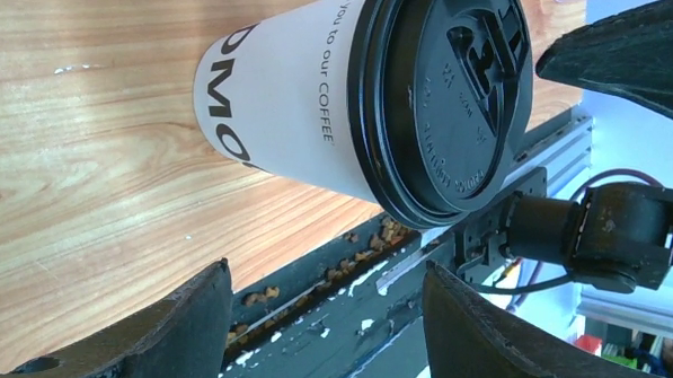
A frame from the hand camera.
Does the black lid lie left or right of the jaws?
Right.
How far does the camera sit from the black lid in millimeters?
144 mm.
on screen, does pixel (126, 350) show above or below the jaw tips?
Below.
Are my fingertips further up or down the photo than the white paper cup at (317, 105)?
Down.
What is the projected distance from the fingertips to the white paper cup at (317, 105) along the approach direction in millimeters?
46 mm.
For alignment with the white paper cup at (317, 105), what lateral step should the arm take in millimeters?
Left by 3 mm.
